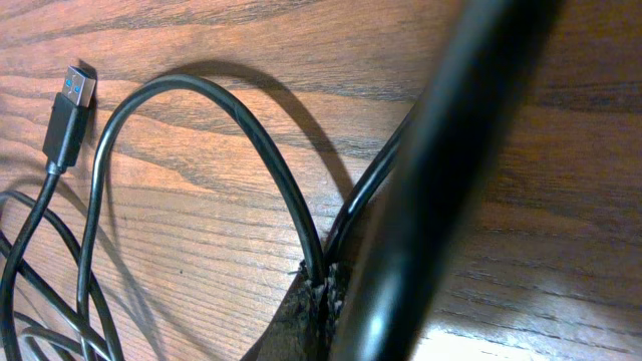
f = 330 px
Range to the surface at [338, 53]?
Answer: 7.8 cm
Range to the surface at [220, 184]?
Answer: 10.9 cm
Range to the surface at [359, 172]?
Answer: 8.3 cm
